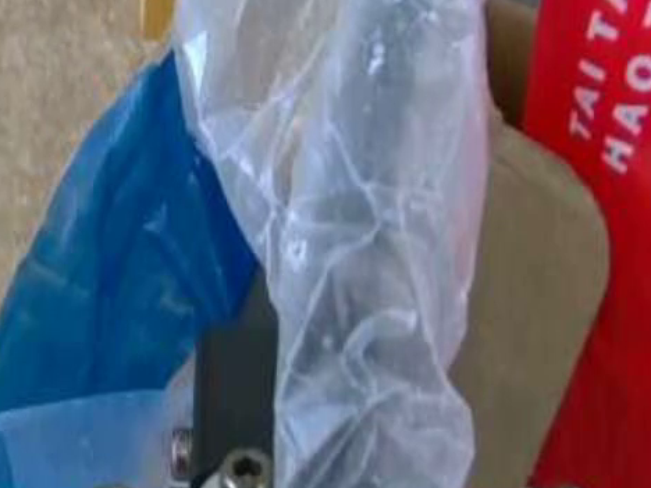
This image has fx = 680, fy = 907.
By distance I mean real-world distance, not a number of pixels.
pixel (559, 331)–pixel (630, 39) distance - 0.039 m
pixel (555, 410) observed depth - 0.135 m
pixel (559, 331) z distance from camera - 0.130 m
